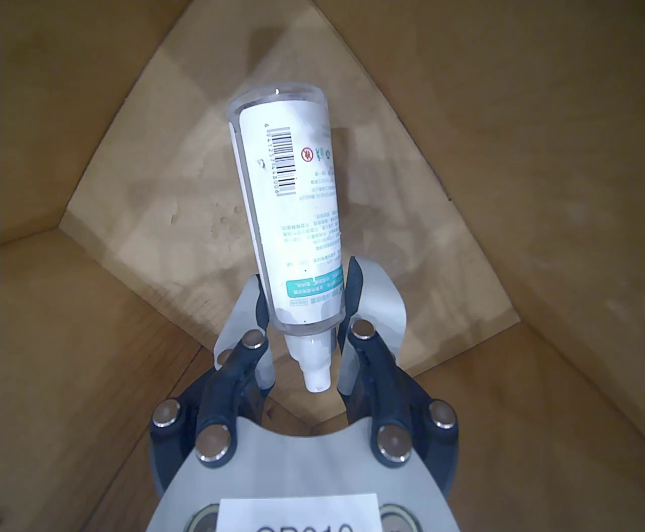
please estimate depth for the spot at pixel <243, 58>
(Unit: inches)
Roughly 4.8 in.
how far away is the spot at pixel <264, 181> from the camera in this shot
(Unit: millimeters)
It's about 87 mm away.
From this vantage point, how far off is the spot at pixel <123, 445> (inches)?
Looks like 5.0 in.
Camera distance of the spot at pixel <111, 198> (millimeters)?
It's roughly 157 mm from the lens.
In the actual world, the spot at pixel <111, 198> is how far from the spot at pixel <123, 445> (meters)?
About 0.152 m apart.
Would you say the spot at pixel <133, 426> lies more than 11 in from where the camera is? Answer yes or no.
no
